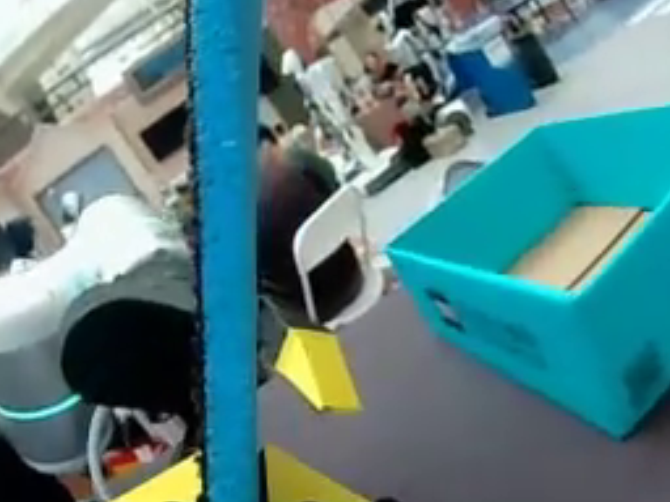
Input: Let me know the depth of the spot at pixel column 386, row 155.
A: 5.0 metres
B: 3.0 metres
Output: A: 5.0 metres
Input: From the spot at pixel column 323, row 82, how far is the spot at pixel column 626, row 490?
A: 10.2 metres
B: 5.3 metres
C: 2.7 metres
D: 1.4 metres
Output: B: 5.3 metres
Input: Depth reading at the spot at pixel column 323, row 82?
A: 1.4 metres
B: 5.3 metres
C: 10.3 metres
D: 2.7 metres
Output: B: 5.3 metres
